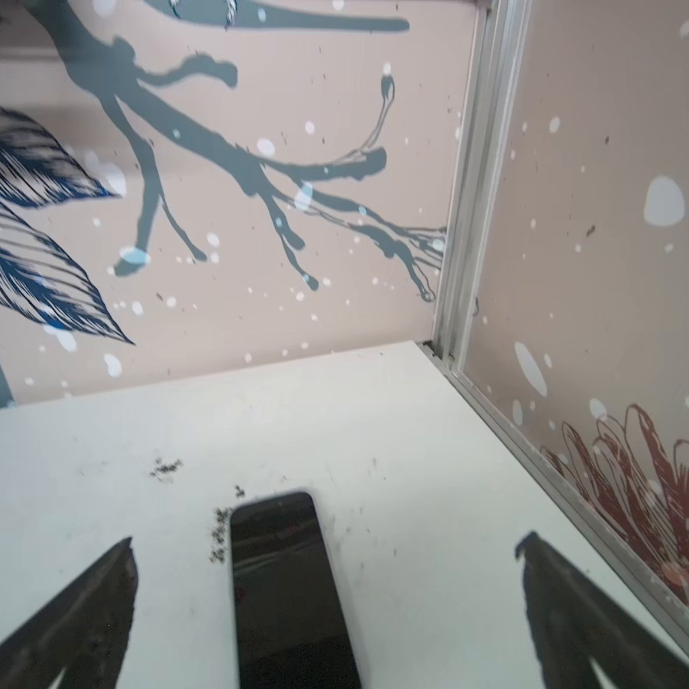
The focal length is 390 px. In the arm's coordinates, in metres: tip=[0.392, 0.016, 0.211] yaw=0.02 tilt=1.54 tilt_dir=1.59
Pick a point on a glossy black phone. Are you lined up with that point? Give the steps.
Glossy black phone: at (289, 589)
Going straight down, the gripper lands: below the picture
Error right in the picture ≈ -0.032 m
Error up in the picture ≈ 0.104 m
Picture right, in the arm's axes = (cos(yaw), sin(yaw)) = (cos(0.02), sin(0.02)) = (1.000, 0.020)
Picture up, in the arm's axes = (-sin(yaw), cos(yaw)) = (-0.020, 1.000)
Move = error right * picture right + error up * picture up = -0.032 * (1.000, 0.020) + 0.104 * (-0.020, 1.000) = (-0.034, 0.103) m
New position = tip + move = (0.392, 0.016) + (-0.034, 0.103) = (0.358, 0.119) m
Distance to move = sqrt((-0.034)^2 + 0.103^2) = 0.108 m
Lined up (within 0.02 m)? 0.108 >= 0.02, so no
